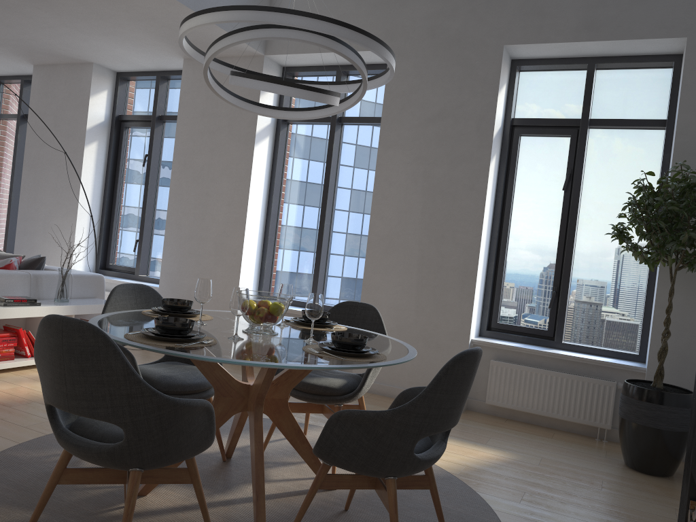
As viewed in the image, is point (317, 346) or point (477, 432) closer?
point (317, 346)

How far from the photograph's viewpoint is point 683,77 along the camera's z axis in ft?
14.2

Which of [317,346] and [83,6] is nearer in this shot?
[317,346]

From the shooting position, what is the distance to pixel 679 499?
3.46 meters

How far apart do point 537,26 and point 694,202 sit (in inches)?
77.1

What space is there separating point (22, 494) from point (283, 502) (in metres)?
1.12

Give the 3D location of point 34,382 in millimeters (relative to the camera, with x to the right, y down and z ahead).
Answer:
(-2281, 882, 4384)

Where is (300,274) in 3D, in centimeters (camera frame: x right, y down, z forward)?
(-49, 13, 613)

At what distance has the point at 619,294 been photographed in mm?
4873

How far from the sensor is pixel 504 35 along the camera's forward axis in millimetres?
4871

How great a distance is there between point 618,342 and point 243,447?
3.14m

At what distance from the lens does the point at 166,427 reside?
2001 mm

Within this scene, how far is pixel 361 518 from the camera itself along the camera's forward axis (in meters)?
2.73

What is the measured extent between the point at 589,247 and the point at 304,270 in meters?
2.70

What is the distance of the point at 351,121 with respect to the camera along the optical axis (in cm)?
587

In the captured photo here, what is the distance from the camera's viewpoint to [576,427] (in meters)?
4.67

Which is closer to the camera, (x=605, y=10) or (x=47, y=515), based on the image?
(x=47, y=515)

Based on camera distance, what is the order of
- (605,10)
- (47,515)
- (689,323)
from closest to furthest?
(47,515)
(689,323)
(605,10)

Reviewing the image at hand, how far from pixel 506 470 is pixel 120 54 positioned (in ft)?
18.1

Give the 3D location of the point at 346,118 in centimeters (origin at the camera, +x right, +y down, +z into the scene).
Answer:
(-2, -139, 589)

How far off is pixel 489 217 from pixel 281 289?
2.53 metres

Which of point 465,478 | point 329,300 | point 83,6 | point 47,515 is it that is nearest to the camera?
point 47,515

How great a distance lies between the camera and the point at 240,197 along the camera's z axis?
5.90m
